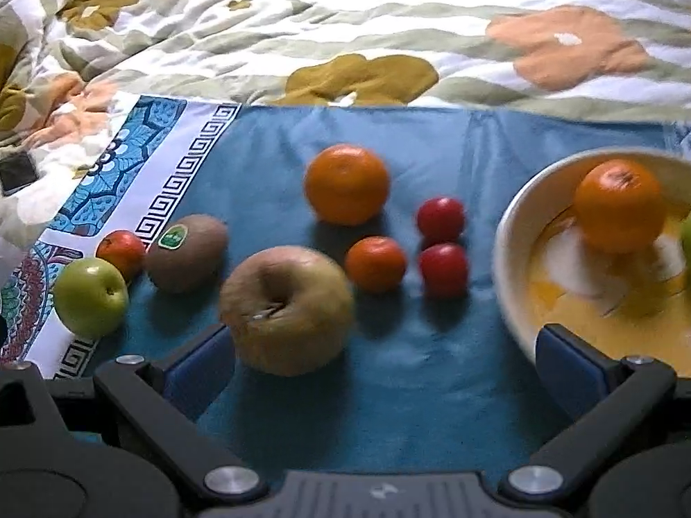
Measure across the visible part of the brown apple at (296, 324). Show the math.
Physical size: about 6.8 cm
Edge pixels: (262, 251), (316, 368)
Size in pixels = sqrt((316 - 262)^2 + (368 - 251)^2) = 129 px
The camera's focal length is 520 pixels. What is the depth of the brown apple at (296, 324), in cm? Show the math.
Distance from the camera = focal length * physical size / size in pixels = 520 * 6.8 / 129 = 27.4 cm
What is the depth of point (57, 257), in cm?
37.5
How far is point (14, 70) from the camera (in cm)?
88.7
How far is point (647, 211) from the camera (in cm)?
27.8
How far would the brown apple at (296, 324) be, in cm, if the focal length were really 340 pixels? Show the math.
Distance from the camera = focal length * physical size / size in pixels = 340 * 6.8 / 129 = 17.9 cm
